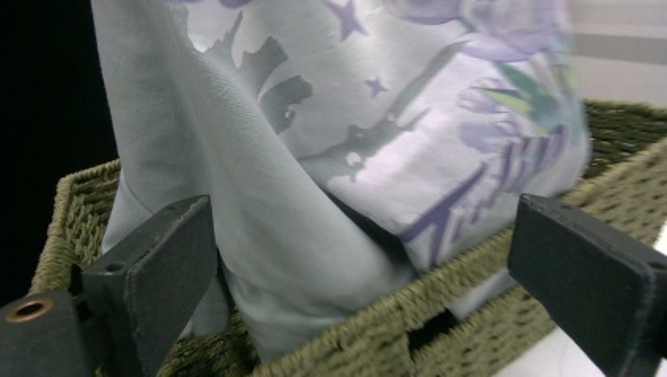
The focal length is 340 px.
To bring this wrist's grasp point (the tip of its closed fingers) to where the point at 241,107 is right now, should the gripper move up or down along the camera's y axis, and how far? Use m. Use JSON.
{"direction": "up", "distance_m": 0.031}

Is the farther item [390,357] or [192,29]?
[390,357]

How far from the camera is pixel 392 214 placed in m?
0.116

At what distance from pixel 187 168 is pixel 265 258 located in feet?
0.145

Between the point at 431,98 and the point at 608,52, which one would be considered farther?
the point at 608,52

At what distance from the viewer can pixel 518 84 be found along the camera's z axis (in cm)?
12.0

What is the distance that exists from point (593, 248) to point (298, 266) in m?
0.085

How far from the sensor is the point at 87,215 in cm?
28.1

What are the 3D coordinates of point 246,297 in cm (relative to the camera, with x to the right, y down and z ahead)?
(-3.6, 4.5, 14.0)

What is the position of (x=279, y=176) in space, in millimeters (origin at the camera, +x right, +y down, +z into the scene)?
(-17, -4, 110)

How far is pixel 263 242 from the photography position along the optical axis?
0.397ft

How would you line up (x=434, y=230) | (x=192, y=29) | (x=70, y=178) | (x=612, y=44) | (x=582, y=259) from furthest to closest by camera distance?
(x=612, y=44), (x=70, y=178), (x=434, y=230), (x=192, y=29), (x=582, y=259)

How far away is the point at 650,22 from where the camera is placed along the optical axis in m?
1.047

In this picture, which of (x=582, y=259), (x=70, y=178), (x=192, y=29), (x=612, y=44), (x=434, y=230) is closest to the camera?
(x=582, y=259)

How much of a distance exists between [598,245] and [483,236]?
0.076m

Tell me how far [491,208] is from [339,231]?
0.062 m

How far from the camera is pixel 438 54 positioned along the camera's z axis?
115 millimetres

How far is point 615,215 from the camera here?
19.2cm

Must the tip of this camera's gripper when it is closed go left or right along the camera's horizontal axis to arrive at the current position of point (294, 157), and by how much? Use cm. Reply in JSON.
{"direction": "left", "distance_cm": 2.2}

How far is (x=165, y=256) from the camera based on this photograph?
0.234 feet

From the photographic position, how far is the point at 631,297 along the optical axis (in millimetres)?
61

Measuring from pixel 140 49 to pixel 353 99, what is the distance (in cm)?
6.9

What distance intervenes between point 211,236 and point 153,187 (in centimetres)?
4.7

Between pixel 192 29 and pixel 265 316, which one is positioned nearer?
pixel 192 29

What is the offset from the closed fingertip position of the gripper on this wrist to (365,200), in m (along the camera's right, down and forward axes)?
(0.002, -0.002, 0.003)

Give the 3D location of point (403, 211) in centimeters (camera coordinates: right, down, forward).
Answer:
(2.4, 0.8, 11.6)

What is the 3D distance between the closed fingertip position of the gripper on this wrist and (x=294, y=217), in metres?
0.022
